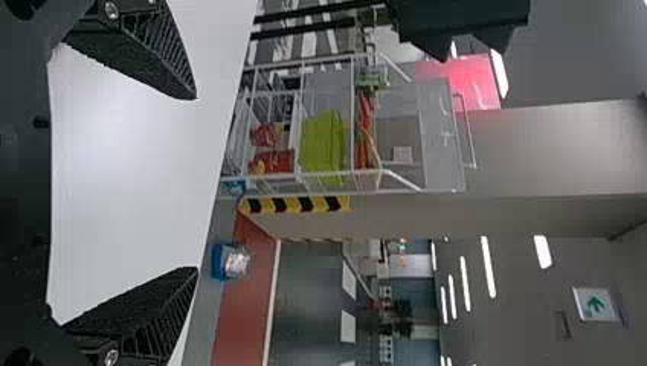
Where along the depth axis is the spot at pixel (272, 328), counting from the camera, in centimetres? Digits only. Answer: 301.1
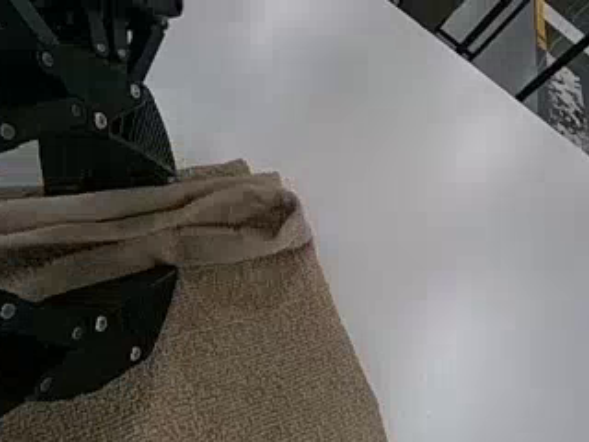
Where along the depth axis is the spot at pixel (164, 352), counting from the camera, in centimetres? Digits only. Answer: 20.1
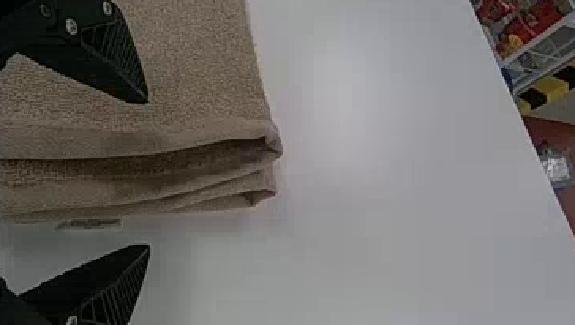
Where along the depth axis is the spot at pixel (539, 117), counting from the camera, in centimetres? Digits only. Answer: 212.4
